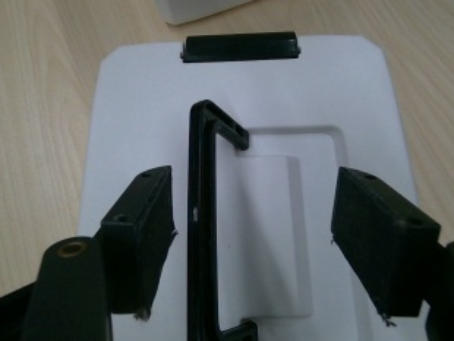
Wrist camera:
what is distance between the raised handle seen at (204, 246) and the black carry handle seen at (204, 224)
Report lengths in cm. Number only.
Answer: 1.6
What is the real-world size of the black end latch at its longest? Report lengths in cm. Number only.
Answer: 6.9
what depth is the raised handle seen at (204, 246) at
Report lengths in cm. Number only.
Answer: 11.5
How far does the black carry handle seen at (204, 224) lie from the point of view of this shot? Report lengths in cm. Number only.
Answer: 10.2
